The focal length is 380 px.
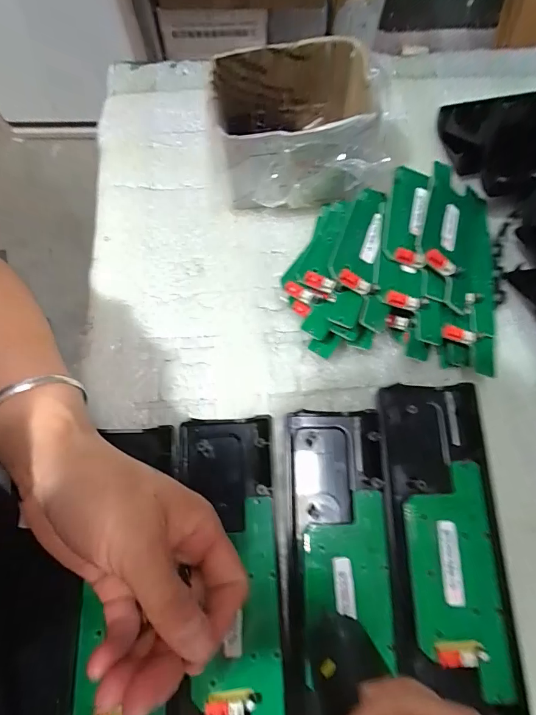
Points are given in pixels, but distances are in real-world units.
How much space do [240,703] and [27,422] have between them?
0.202 m

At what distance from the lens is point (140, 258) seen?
32.7 cm

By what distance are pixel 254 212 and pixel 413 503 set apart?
268 mm

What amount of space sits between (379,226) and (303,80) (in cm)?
14.7

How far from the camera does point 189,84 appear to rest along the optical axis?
39.5 cm

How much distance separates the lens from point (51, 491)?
0.573 feet

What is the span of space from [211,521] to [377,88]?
329mm

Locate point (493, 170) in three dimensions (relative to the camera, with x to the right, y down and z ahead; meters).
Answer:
(0.189, -0.157, 0.323)

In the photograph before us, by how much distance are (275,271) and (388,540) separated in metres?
0.220

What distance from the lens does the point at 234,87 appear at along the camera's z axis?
1.057 ft

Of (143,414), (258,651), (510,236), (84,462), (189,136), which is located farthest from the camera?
(189,136)

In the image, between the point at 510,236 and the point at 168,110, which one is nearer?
the point at 510,236

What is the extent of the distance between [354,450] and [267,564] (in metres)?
0.097

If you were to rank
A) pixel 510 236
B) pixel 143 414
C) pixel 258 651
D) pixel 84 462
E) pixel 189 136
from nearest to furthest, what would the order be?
pixel 84 462, pixel 258 651, pixel 143 414, pixel 510 236, pixel 189 136

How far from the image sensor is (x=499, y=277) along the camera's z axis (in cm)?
31.8

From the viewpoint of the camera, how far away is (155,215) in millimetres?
340

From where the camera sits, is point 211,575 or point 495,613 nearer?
point 211,575

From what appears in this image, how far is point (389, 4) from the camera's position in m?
1.410

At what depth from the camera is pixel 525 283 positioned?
31.2 cm

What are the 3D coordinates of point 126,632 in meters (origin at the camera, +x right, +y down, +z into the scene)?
(-0.064, 0.125, 0.175)

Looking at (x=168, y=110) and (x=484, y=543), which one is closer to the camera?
(x=484, y=543)

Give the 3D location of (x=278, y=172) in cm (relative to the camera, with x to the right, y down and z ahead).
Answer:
(0.8, -14.9, 30.9)

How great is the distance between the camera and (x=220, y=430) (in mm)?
282
